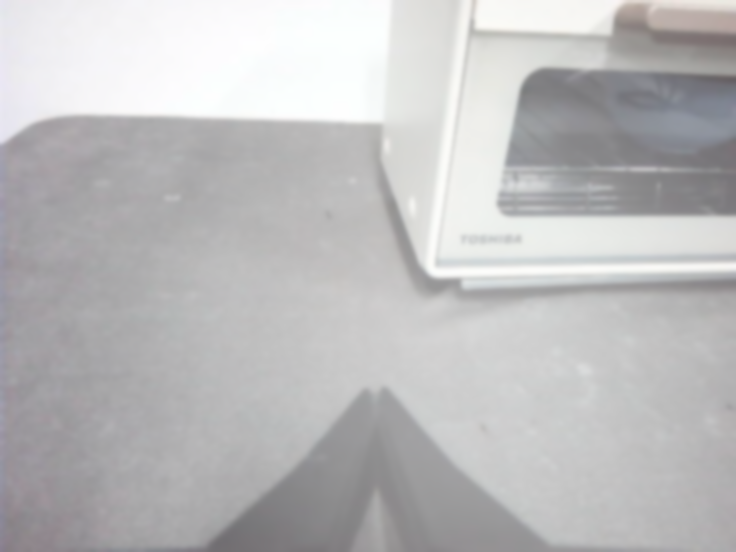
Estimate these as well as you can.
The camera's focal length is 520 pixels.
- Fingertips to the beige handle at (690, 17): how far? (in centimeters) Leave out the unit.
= 24.0
